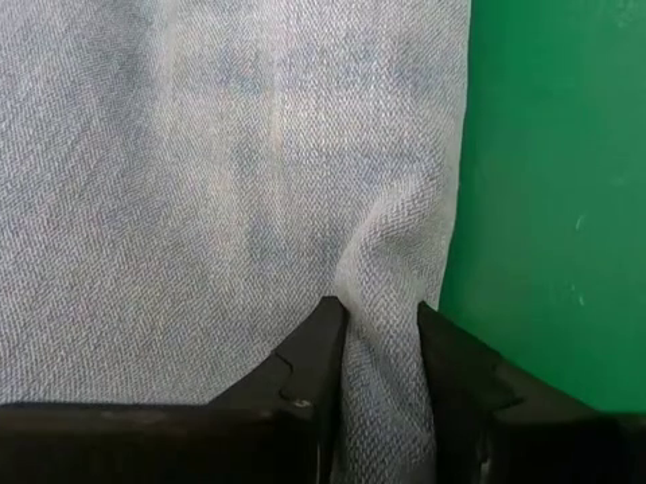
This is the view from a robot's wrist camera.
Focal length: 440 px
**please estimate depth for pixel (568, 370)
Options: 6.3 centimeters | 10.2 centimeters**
10.2 centimeters

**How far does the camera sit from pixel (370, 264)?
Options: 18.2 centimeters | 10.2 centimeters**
10.2 centimeters

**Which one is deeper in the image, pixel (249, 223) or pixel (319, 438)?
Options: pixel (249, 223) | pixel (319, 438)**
pixel (249, 223)

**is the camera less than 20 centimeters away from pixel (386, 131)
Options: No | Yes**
Yes

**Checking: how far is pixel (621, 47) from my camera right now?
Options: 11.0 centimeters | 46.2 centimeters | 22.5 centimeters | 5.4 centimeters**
11.0 centimeters

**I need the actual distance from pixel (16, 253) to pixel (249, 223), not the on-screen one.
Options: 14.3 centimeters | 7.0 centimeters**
7.0 centimeters

